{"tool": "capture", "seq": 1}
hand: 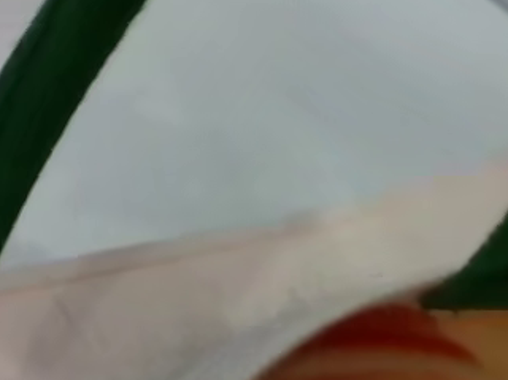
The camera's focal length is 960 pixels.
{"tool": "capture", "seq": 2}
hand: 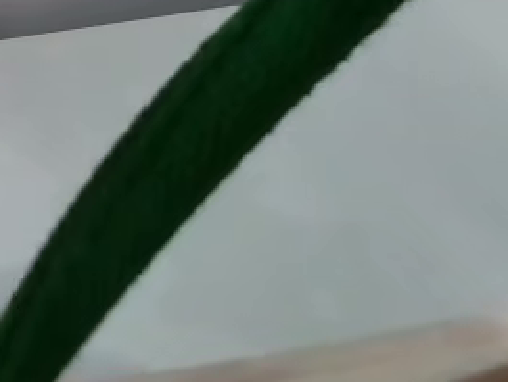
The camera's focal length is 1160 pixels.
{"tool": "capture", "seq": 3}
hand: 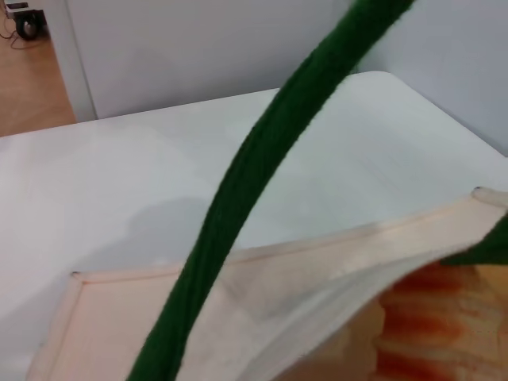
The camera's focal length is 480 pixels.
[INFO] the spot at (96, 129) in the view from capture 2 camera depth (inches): 22.6
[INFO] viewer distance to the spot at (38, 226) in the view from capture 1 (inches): 17.8
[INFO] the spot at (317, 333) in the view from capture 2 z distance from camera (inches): 17.7
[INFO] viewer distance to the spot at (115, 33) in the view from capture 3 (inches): 24.3
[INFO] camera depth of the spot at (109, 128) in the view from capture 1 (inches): 20.3
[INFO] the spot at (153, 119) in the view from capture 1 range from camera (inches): 20.5
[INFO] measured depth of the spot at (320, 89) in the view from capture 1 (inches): 21.2
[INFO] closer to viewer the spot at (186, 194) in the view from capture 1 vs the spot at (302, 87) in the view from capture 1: spot at (186, 194) in the view from capture 1
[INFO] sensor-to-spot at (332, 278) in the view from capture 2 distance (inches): 18.8
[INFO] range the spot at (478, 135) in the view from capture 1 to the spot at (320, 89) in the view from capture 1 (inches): 3.6
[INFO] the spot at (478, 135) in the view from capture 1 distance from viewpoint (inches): 19.6
